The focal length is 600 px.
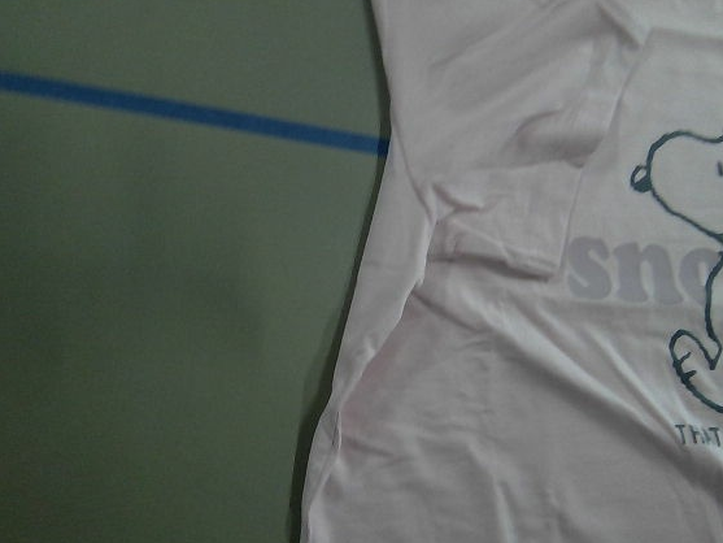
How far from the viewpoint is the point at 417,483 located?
0.287 m

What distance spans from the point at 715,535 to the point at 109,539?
0.299m

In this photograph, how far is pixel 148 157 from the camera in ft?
0.946

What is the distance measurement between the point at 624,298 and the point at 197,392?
0.227 m

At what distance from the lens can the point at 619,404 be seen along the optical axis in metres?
0.314

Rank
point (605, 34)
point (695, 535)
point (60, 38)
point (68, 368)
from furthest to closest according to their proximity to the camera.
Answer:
point (605, 34), point (695, 535), point (60, 38), point (68, 368)

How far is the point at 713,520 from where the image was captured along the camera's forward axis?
0.314 metres

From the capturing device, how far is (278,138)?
11.93 inches

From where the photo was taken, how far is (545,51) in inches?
13.52

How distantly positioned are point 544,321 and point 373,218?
10.4cm

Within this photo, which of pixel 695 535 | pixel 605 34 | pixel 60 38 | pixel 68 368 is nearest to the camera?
pixel 68 368

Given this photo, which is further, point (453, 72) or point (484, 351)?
point (453, 72)

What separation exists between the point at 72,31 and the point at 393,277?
197 mm

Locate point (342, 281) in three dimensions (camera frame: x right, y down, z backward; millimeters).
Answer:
(-10, 5, -297)

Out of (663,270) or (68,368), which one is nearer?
(68,368)

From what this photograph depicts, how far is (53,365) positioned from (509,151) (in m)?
0.248

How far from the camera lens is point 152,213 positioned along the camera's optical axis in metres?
0.284

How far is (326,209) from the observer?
0.302 m

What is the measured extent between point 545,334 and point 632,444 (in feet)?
0.237

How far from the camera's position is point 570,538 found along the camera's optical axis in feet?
0.978

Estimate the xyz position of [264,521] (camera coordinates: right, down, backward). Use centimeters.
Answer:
(-4.4, 11.3, -27.1)

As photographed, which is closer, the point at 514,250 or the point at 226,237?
the point at 226,237

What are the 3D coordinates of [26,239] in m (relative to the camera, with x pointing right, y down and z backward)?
(-0.152, -0.014, -0.271)
